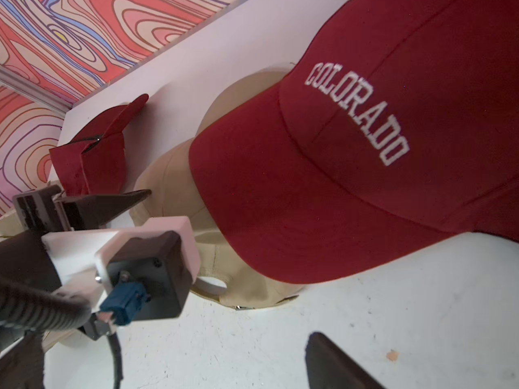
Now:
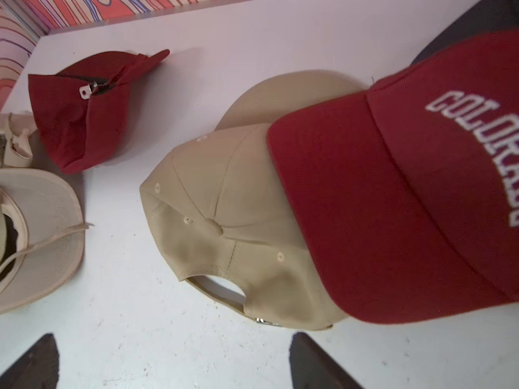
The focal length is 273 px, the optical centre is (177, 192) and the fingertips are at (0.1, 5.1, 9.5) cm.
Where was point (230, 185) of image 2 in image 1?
[168, 196]
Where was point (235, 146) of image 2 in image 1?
[167, 163]
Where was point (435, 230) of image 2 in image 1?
[337, 186]
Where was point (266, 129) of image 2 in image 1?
[192, 140]
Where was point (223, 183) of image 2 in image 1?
[162, 196]
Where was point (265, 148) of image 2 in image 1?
[188, 157]
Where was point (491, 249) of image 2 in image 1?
[389, 190]
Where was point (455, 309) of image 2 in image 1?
[389, 255]
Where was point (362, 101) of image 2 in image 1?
[275, 89]
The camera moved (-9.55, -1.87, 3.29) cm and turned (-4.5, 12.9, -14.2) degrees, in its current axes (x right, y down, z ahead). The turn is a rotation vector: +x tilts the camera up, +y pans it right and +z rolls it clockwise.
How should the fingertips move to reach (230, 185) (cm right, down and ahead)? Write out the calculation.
In image 1: (168, 196)
Lens distortion: small
With the camera's turn undone = (168, 196) rotated by (4.5, -12.9, 14.2) degrees = (107, 164)
Parallax in x = 107 - 230 = -123 px
Pixels from centre = 107 - 177 = -70 px
Depth = (focal length · move right - pixels from centre · move ahead) / parallax = (273 · (-9.55) - (-70) · 3.29) / (-123) = (-2607.15 - (-230.3)) / (-123) = -2376.85 / (-123) = 19.3 cm
Right of the camera = (x - centre x) · depth / focal length = (230 - 177) · 19.3 / 273 = 3.7 cm
Down from the camera = (y - centre y) · depth / focal length = (185 - 192) · 19.3 / 273 = -0.5 cm
From the fingertips = (right, down, depth) - fingertips = (3.7, -0.5, 19.3) - (0.1, 5.1, 9.5) = (3.6, -5.6, 9.8) cm
If I closed now, would that point be between the fingertips? no
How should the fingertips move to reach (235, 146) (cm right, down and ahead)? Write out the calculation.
In image 1: (167, 163)
Lens distortion: small
With the camera's turn undone = (167, 163) rotated by (4.5, -12.9, 14.2) degrees = (115, 130)
Parallax in x = 115 - 235 = -120 px
Pixels from centre = 115 - 177 = -62 px
Depth = (focal length · move right - pixels from centre · move ahead) / parallax = (273 · (-9.55) - (-62) · 3.29) / (-120) = (-2607.15 - (-203.98)) / (-120) = -2403.17 / (-120) = 20.0 cm
Right of the camera ≈ 4.3 cm
Down from the camera ≈ -3.1 cm
From the fingertips = (right, down, depth) - fingertips = (4.3, -3.1, 20.0) - (0.1, 5.1, 9.5) = (4.2, -8.2, 10.5) cm
If I closed now, would that point be between the fingertips? no
